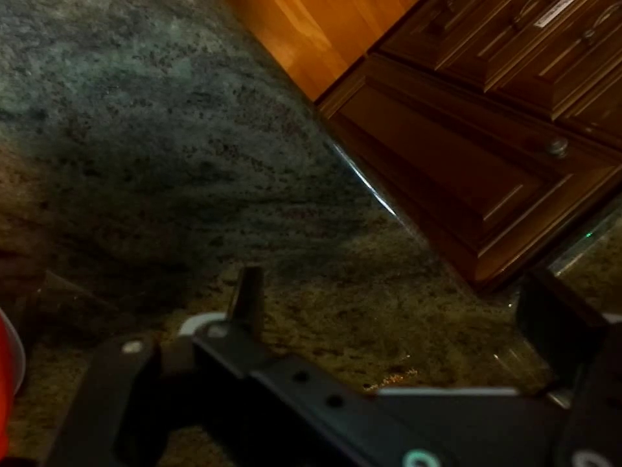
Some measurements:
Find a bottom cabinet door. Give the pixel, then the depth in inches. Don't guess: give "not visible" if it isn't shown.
(x=450, y=155), 32.5 inches
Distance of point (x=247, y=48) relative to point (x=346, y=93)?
36.3 inches
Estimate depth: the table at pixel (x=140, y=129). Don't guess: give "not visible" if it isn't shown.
12.8 inches
